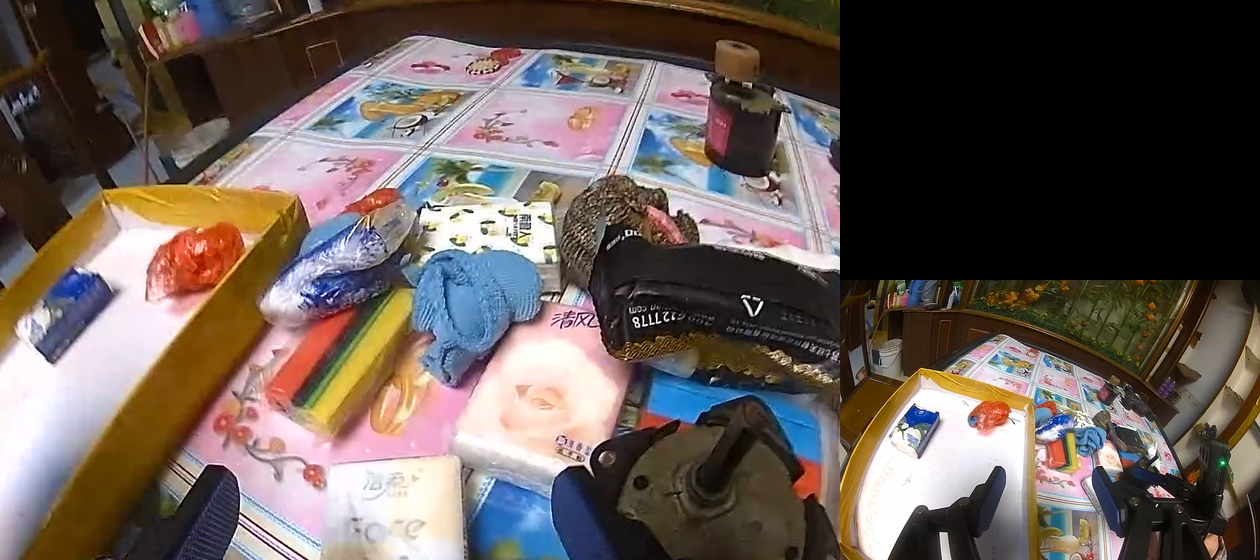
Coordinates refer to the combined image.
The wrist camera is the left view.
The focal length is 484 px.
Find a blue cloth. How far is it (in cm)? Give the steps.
Pixel: (463, 302)
Edge pixels: (427, 335), (520, 254)
Size in the image = sqrt((520 - 427)^2 + (335 - 254)^2) = 123 px
True size ≈ 4.9 cm
Distance = focal length * true size / size in the image = 484 * 4.9 / 123 = 19.3 cm
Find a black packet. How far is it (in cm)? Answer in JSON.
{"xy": [723, 302], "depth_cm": 13.9}
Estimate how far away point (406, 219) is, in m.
0.22
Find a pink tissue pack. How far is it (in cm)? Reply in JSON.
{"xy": [542, 412], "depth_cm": 16.1}
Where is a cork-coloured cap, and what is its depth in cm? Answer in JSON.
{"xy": [737, 61], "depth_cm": 21.9}
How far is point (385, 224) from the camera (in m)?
0.21
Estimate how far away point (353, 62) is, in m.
0.56
